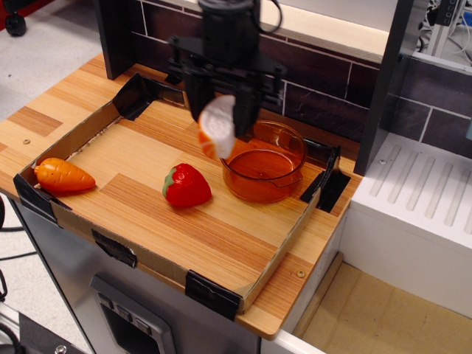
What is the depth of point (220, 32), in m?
0.33
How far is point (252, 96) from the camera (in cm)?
35.3
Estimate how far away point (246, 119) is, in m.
0.37
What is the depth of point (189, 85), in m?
0.38
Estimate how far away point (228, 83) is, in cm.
37.0
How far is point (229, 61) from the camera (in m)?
0.34
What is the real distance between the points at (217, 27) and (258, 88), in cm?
5.8
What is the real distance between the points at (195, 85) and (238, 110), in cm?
4.2
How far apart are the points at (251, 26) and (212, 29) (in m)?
0.03
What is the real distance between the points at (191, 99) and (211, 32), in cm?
6.6
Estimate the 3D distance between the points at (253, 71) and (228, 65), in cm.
2.0
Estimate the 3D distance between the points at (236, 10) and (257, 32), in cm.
4.9
